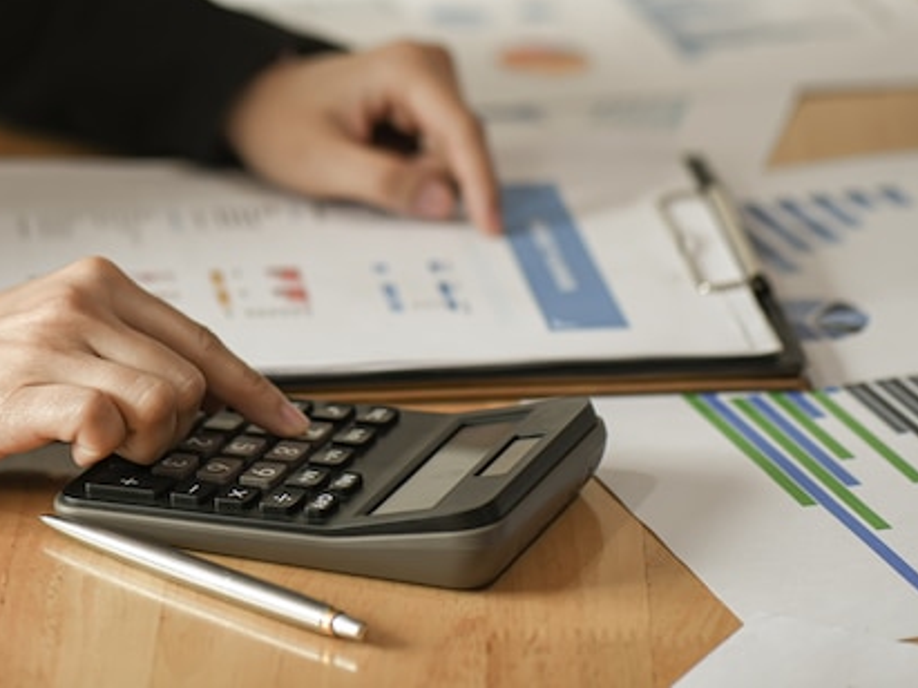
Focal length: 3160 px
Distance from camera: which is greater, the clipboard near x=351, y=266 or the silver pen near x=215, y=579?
The clipboard.
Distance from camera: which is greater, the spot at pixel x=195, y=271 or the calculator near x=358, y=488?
The spot at pixel x=195, y=271.
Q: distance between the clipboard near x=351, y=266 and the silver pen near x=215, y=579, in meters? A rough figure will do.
0.19 m.
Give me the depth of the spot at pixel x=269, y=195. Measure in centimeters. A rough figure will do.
106 cm.
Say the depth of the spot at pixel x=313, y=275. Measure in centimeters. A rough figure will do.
98 cm.
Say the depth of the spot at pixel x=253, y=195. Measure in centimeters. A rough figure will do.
106 cm.
